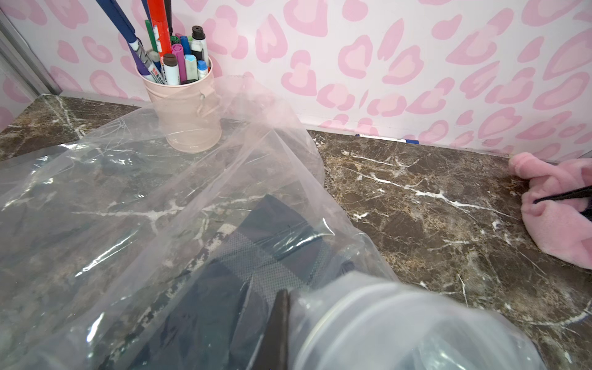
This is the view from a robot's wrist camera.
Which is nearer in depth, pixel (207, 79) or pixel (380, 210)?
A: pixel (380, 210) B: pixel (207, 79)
B
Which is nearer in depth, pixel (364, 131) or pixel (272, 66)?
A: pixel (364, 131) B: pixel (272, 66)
B
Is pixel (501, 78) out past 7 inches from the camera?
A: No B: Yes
B
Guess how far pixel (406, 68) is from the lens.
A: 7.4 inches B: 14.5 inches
B
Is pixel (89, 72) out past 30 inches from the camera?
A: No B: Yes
A
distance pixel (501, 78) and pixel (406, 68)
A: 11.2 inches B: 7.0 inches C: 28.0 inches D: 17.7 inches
B
